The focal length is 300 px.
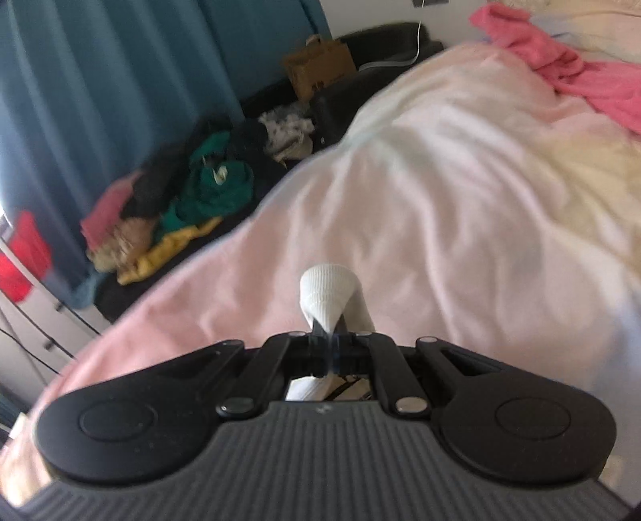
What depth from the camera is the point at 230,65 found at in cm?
110.2

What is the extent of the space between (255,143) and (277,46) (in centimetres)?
72.6

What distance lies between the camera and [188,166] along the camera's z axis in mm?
871

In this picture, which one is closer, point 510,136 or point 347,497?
point 347,497

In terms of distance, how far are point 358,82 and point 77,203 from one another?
47.83 inches

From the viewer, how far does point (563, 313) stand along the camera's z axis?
0.480 ft

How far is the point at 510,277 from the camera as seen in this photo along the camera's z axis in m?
0.176

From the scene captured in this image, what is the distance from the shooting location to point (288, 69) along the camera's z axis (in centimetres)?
110.2

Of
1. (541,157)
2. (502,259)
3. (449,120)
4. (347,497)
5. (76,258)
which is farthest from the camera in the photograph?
(76,258)

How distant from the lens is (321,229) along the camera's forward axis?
0.783ft

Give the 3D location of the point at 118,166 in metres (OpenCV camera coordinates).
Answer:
(-0.892, -0.369, 1.014)

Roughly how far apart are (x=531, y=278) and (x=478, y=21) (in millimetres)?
486

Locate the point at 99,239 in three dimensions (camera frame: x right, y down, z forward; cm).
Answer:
(-84.0, -4.8, 87.1)

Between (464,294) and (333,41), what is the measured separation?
124.0cm

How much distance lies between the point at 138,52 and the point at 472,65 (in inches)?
49.43

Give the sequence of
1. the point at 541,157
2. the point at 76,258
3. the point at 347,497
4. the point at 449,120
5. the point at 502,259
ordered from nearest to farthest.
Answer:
the point at 347,497 < the point at 502,259 < the point at 541,157 < the point at 449,120 < the point at 76,258

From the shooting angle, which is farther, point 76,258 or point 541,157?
point 76,258

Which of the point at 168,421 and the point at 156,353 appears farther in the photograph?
the point at 156,353

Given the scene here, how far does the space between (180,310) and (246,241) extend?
0.082 m

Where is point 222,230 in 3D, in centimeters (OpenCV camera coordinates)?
(-27.2, -5.8, 74.4)

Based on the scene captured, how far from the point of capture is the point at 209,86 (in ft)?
3.582

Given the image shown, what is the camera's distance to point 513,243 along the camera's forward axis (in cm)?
19.1

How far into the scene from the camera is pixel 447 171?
0.827ft
